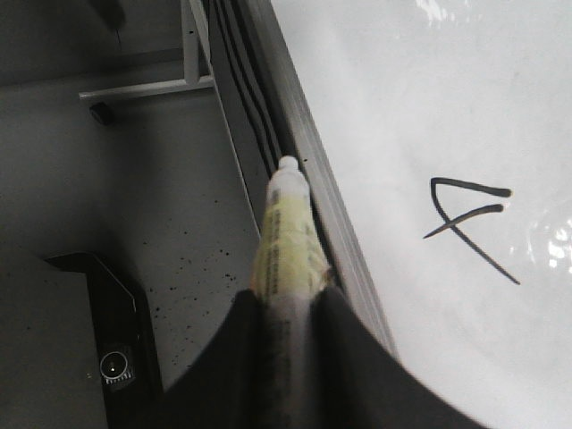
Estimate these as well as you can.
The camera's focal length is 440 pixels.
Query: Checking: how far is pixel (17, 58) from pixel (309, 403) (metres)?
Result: ~1.274 metres
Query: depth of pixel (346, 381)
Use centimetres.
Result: ~7.4 centimetres
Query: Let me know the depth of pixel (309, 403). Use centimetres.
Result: ~8.4 centimetres
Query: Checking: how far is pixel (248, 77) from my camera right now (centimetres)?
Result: ~52.2 centimetres
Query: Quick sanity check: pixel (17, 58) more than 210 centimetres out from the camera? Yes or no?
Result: no
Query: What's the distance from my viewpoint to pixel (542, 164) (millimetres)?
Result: ~223 millimetres
